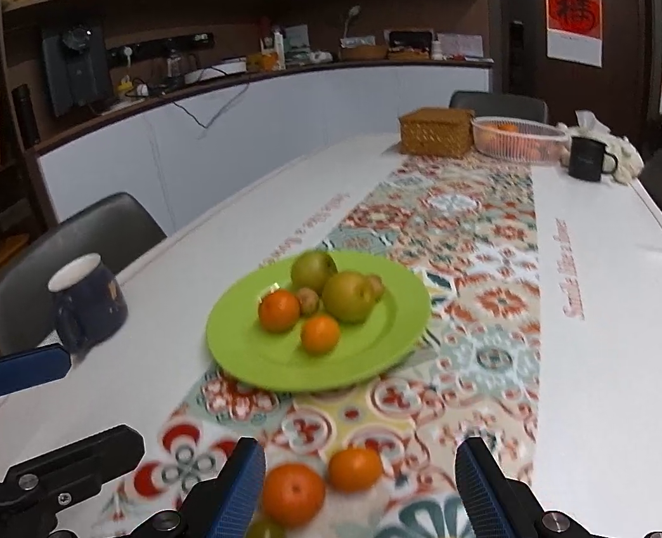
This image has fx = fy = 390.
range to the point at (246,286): 43 cm.
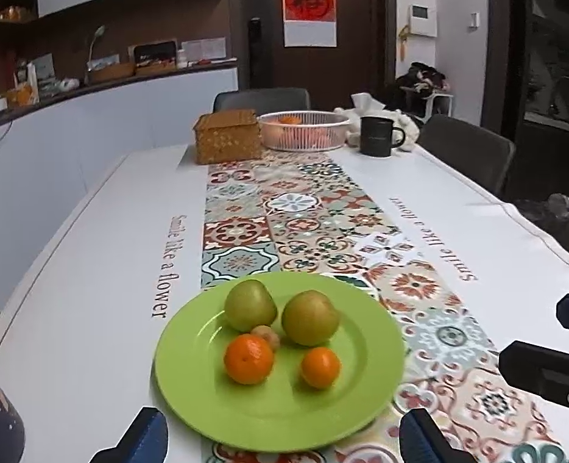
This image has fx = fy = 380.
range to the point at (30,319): 38 cm.
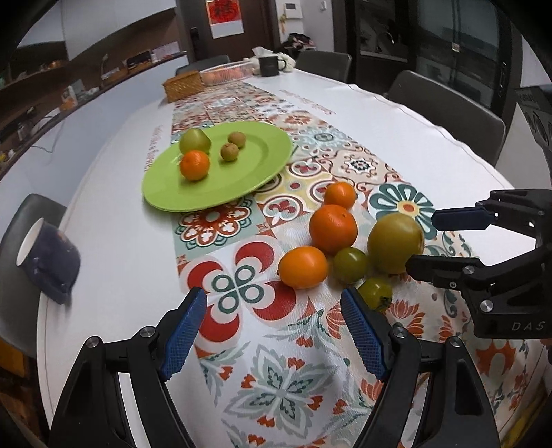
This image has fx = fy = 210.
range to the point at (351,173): 25 cm.
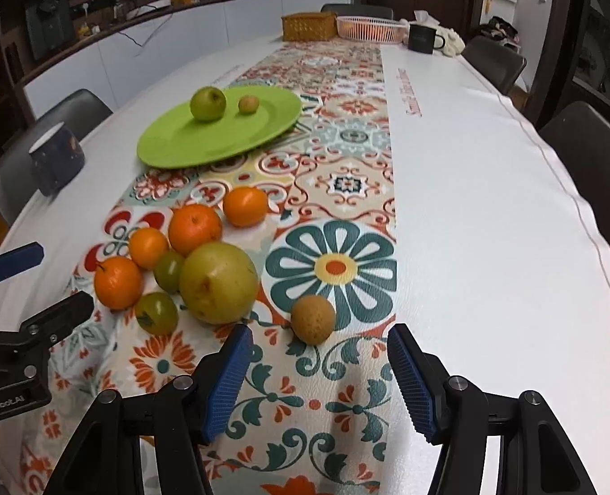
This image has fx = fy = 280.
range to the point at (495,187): 24 cm.
